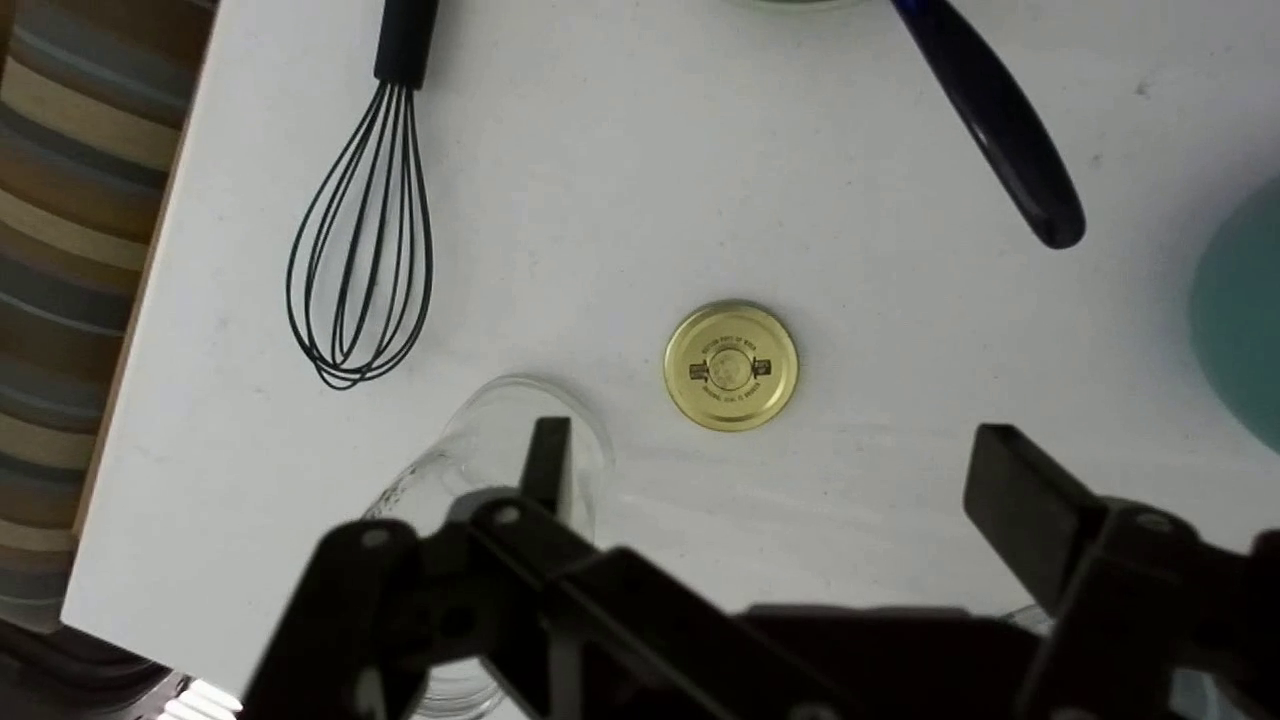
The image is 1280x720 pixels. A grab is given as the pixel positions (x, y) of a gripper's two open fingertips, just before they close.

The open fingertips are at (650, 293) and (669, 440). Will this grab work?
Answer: No

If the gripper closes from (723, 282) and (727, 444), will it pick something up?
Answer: Yes

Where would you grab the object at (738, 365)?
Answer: [[641, 380], [816, 349]]

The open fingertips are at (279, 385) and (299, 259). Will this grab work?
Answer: No

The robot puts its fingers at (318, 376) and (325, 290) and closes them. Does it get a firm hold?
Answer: Yes

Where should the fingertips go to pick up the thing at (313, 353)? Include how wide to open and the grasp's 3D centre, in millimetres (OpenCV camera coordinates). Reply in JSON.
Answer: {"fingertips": [[350, 377], [366, 330]], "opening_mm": 28, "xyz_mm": [-146, -5, 379]}

